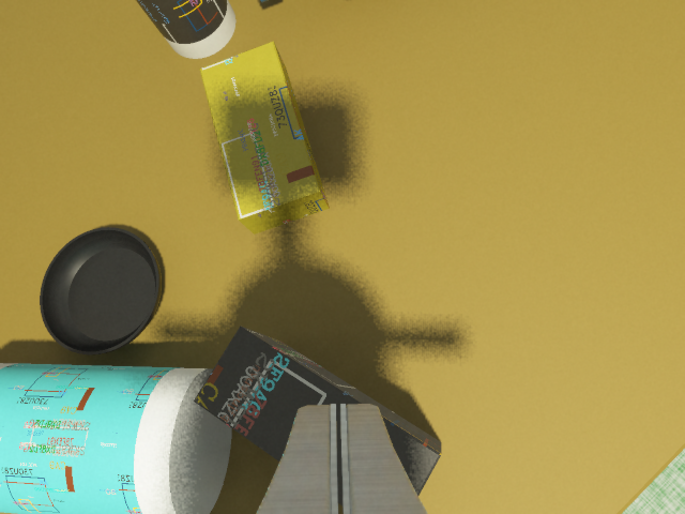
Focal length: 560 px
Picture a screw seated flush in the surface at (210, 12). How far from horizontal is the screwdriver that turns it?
0 degrees.
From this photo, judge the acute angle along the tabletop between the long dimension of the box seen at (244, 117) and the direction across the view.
73 degrees.
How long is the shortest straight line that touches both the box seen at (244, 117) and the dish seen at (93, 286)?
0.05 meters.
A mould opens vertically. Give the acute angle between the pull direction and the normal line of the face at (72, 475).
21 degrees.
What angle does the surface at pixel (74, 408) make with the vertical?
65 degrees.
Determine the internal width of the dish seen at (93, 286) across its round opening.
0.07 meters.
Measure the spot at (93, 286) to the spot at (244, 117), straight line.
0.13 meters.
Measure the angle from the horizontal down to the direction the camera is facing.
73 degrees.
